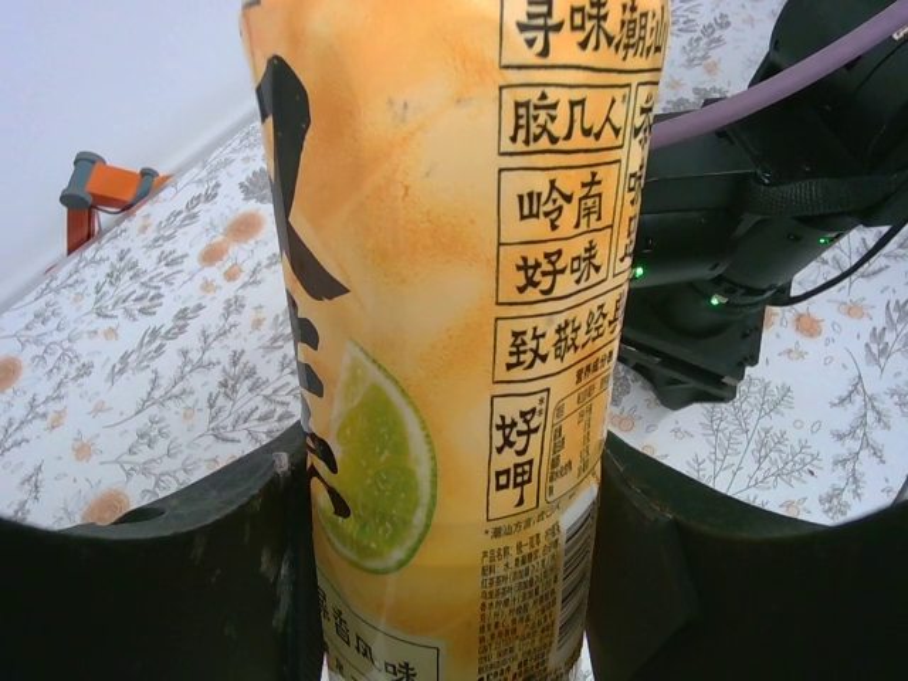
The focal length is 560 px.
<question>How far is the tall amber-yellow bottle at [458, 142] from the end of the gripper fingers?
1: 0.098 m
2: 0.050 m</question>
<answer>1</answer>
